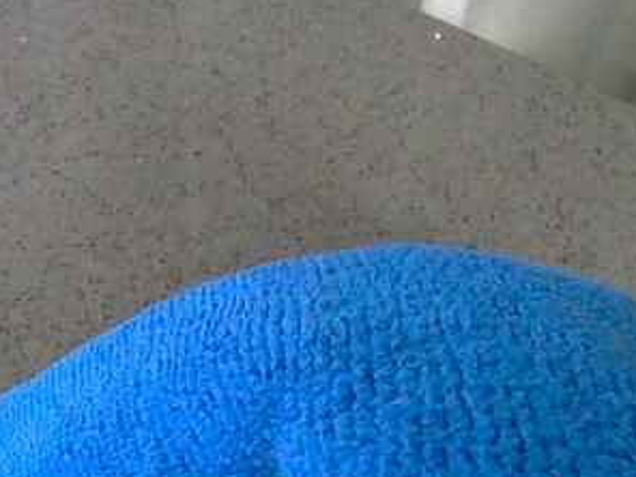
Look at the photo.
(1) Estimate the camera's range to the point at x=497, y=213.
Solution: 38.6 cm
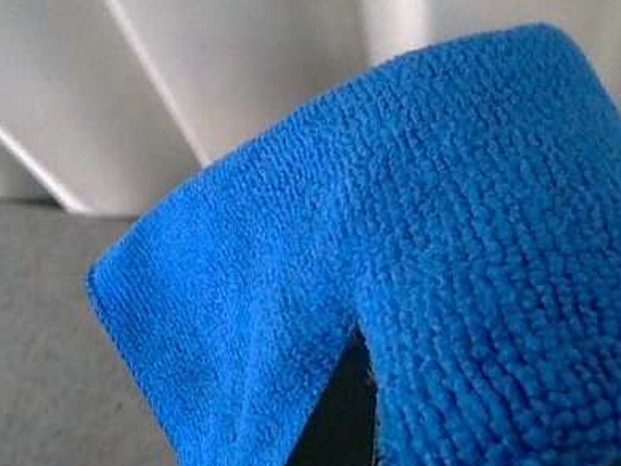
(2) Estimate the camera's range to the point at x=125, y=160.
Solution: 52.4 cm
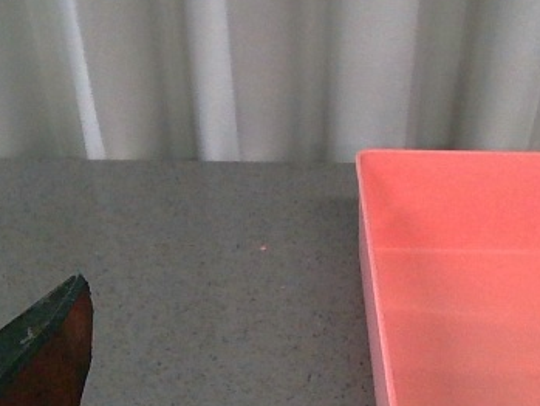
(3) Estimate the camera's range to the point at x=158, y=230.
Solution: 61.3 cm
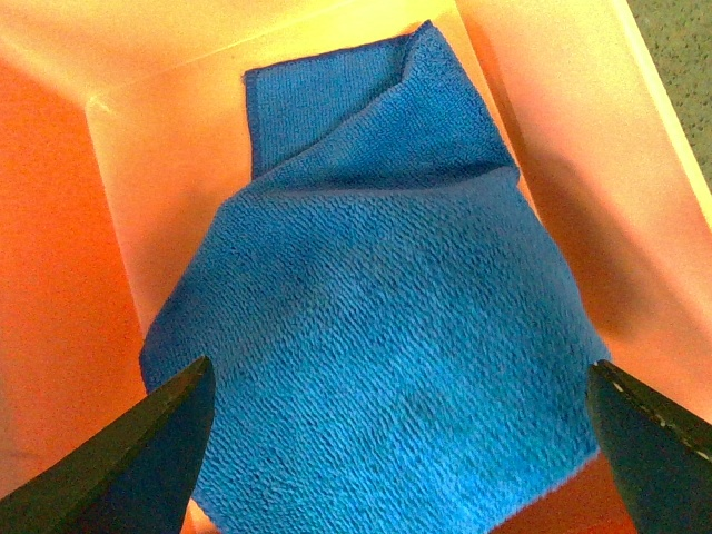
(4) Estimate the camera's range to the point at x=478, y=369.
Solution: 14.2 cm
